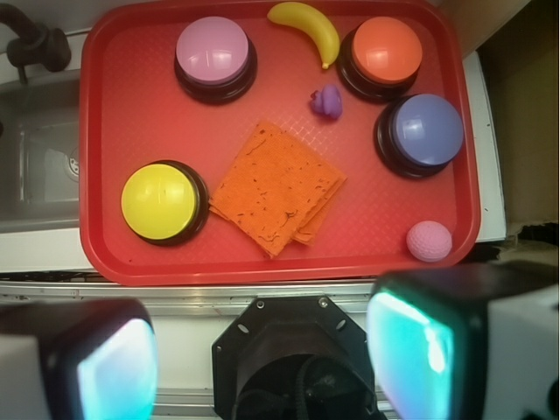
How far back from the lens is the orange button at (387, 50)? 27.6 centimeters
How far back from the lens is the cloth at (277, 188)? 28.8 centimeters
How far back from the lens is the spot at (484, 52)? 32.3 centimeters
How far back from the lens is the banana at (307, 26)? 30.4 centimeters
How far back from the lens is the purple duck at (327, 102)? 29.4 centimeters
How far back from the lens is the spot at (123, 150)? 31.3 centimeters
